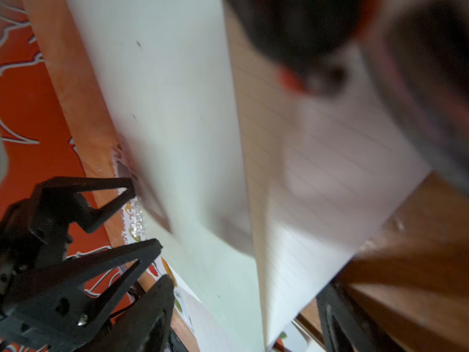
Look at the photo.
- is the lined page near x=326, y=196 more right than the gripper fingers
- yes
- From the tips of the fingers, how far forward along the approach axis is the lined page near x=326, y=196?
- Approx. 0.7cm.
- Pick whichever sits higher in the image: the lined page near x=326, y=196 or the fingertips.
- The lined page near x=326, y=196.
